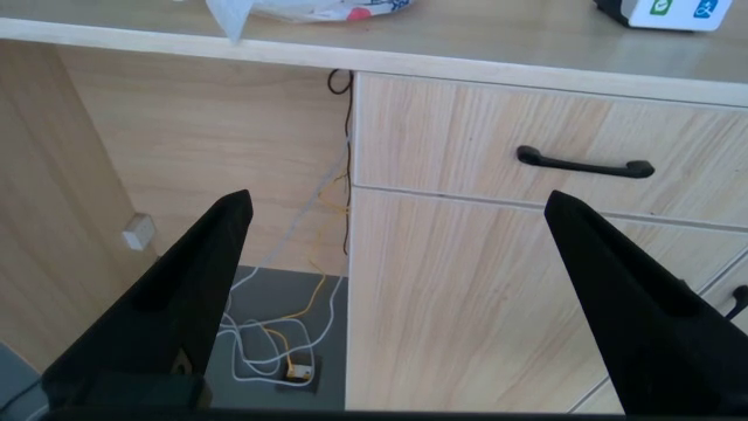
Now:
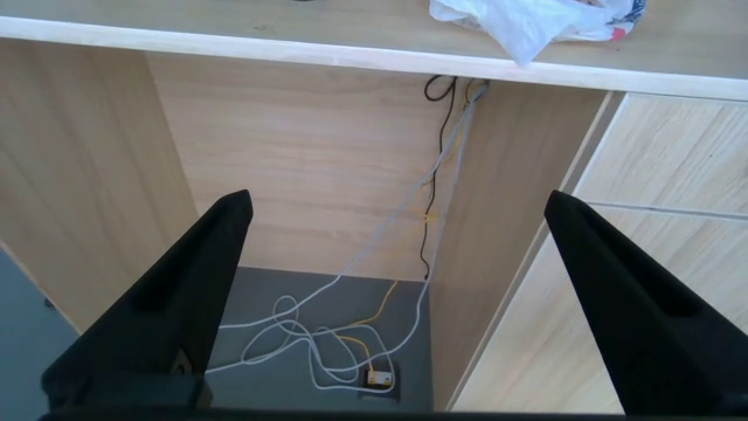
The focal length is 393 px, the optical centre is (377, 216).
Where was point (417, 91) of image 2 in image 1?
[321, 84]
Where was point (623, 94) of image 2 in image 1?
[355, 73]
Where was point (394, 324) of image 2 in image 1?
[322, 318]
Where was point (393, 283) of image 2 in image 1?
[322, 277]
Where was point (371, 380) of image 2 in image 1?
[290, 373]
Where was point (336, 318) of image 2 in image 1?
[265, 311]
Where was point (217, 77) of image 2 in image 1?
[127, 70]
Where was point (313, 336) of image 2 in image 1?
[240, 328]
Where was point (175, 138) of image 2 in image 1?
[99, 129]
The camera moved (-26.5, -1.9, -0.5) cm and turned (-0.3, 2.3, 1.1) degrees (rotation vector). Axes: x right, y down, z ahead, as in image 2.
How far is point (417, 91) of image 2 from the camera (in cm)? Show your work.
In image 1: (321, 84)
Lens distortion: small
Without the rotation = (321, 84) rotated by (0.3, -2.3, -1.1) degrees = (302, 82)
Shift in x = 302 − 417 = -115 px
Pixels from centre = 302 − 377 = -75 px
Depth = (focal length × move right − pixels from centre × move ahead) / shift = (393 × (-26.5) − (-75) × (-0.5)) / (-115) = (-10414.5 − 37.5) / (-115) = -10452 / (-115) = 90.9 cm
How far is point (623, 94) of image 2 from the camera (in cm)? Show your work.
In image 1: (355, 73)
Lens distortion: small
Without the rotation = (355, 73) rotated by (0.3, -2.3, -1.1) degrees = (336, 71)
Shift in x = 336 − 623 = -287 px
Pixels from centre = 336 − 377 = -41 px
Depth = (focal length × move right − pixels from centre × move ahead) / shift = (393 × (-26.5) − (-41) × (-0.5)) / (-287) = (-10414.5 − 20.5) / (-287) = -10435 / (-287) = 36.4 cm
